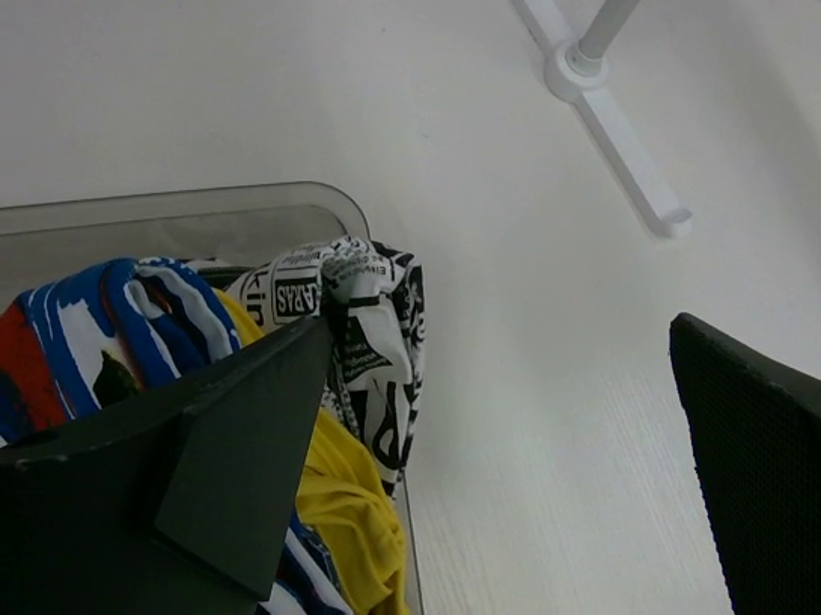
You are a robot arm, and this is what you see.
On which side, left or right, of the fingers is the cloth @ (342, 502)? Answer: left
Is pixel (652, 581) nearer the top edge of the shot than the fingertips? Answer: no
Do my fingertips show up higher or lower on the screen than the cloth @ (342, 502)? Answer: higher
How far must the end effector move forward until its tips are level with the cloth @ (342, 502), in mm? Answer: 20 millimeters
